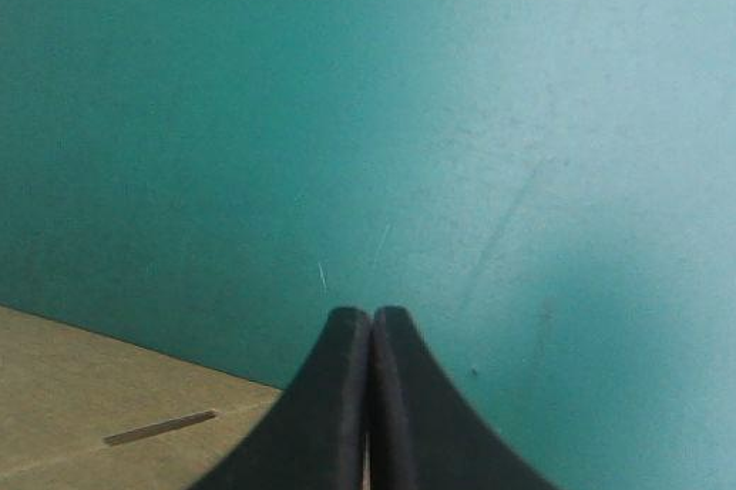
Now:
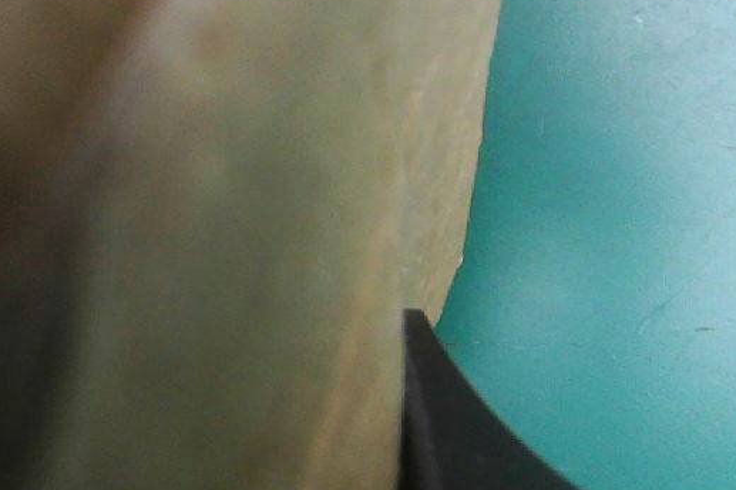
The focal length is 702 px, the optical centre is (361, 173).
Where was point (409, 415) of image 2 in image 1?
on the gripper
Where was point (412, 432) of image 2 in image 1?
on the gripper
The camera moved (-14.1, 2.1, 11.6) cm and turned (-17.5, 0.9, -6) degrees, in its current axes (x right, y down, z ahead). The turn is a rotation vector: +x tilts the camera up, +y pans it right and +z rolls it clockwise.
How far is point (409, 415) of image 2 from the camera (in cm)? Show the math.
Match in image 1: it moves with the camera, so can't triangulate
Depth by eye ≈ 8.4 cm
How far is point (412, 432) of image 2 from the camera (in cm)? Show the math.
Match in image 1: it moves with the camera, so can't triangulate
Depth by eye ≈ 8.1 cm
